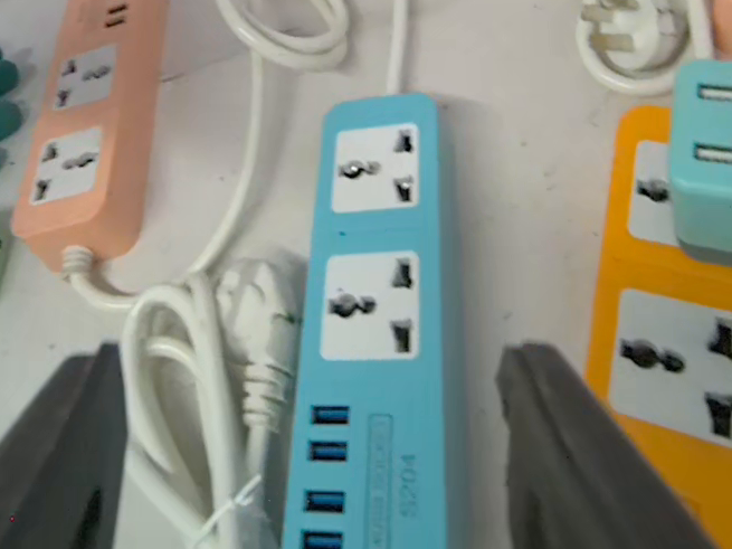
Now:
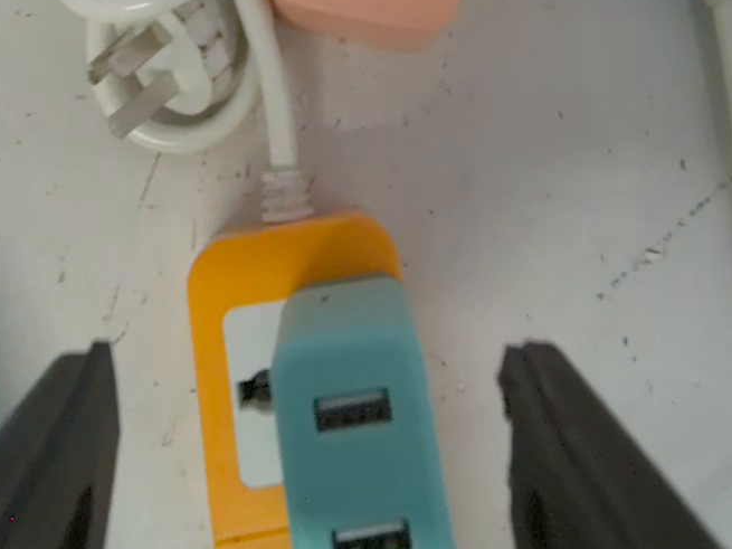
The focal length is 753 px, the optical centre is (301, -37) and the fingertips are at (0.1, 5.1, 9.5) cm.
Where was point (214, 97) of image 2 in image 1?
[656, 58]
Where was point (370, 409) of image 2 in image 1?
out of view
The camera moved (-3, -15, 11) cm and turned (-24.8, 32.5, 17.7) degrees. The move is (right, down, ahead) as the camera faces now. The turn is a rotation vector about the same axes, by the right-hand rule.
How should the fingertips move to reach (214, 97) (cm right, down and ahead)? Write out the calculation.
Same point in image 1: (656, 58)
Lens distortion: small
Corrected for the turn = (656, 58) rotated by (24.8, -32.5, -17.7) degrees = (172, -318)
Parallax in y = -318 - 97 = -415 px
Pixels from centre = -318 - (-37) = -281 px
Depth = (focal length * move down - pixels from centre * move ahead) / parallax = (753 * (-15) - (-281) * 11) / (-415) = (-11295 - (-3091)) / (-415) = -8204 / (-415) = 19.8 cm
Right of the camera ≈ -2.3 cm
Down from the camera ≈ 3.3 cm
Offset = (right, down, depth) - fingertips = (-2.3, 3.3, 19.8) - (0.1, 5.1, 9.5) = (-2.4, -1.8, 10.3) cm
Between the fingers? no
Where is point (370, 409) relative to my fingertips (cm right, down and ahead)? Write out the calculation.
Same point in image 1: out of view, so can't triangulate
Estimated depth ≈ 12.9 cm
Right of the camera ≈ 1.2 cm
Down from the camera ≈ 7.1 cm
Offset = (right, down, depth) - fingertips = (1.2, 7.1, 12.9) - (0.1, 5.1, 9.5) = (1.1, 2.0, 3.4) cm
Between the fingers? no
